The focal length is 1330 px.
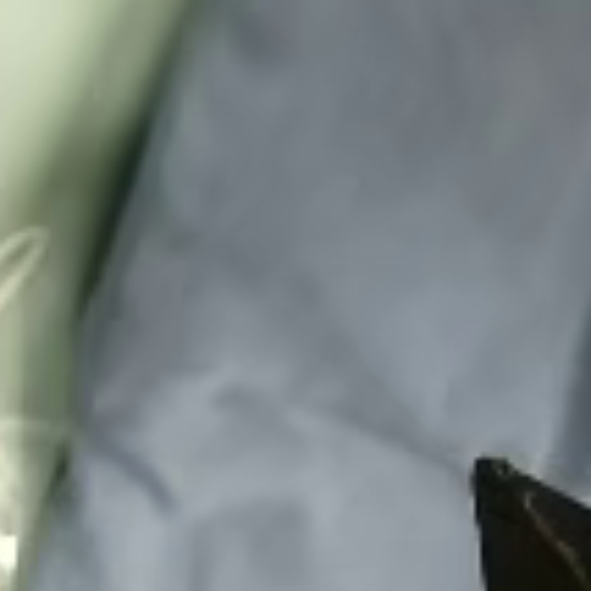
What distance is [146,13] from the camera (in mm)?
175

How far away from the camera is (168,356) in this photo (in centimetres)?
21.1

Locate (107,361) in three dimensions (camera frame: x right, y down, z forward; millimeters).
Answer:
(-29, 10, 204)

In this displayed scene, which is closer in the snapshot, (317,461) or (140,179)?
(140,179)

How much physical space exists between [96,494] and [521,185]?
0.315 feet

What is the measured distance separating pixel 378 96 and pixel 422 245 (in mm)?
36

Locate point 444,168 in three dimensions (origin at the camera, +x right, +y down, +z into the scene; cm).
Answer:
(2.5, -2.2, 22.9)

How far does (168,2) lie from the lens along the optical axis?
177mm

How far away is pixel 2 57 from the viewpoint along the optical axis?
0.540ft

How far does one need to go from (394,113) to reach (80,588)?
96 millimetres

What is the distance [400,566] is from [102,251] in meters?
0.127

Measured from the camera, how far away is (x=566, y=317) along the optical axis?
11.06 inches

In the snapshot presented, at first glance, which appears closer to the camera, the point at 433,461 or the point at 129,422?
the point at 129,422

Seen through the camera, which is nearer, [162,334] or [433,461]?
[162,334]

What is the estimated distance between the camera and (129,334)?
203mm

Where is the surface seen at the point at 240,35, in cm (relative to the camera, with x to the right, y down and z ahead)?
(-0.8, -3.6, 18.6)

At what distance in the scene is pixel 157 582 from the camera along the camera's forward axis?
237 millimetres

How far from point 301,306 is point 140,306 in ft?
0.111

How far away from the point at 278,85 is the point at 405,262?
0.052 metres

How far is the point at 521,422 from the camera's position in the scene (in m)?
0.292

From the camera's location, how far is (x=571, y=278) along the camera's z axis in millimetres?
274
